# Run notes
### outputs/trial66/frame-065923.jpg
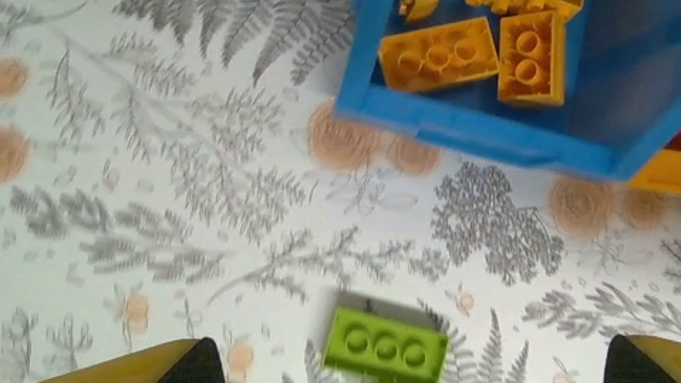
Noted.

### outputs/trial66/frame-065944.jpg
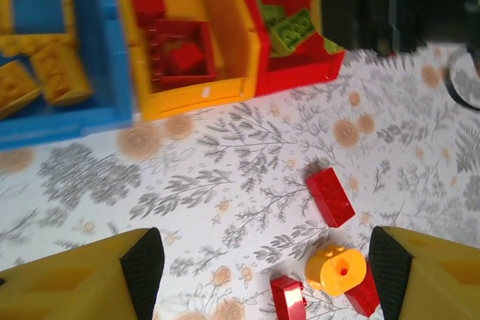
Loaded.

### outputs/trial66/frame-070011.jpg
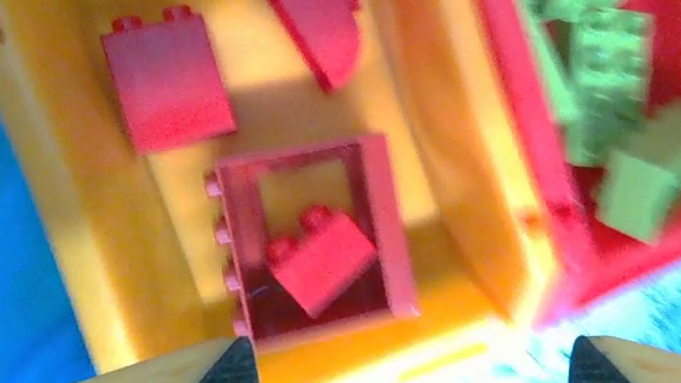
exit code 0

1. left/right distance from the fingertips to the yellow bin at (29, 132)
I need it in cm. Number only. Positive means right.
-8.9
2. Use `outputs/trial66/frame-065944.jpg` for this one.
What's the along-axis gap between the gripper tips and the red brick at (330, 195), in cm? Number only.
22.6
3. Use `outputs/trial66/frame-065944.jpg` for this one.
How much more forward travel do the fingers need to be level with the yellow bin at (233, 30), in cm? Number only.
27.5
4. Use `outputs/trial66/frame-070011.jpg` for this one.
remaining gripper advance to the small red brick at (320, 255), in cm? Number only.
8.3
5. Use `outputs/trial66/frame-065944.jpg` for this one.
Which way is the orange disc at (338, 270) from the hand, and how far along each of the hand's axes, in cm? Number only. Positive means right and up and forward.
[8.2, -21.4, 16.6]
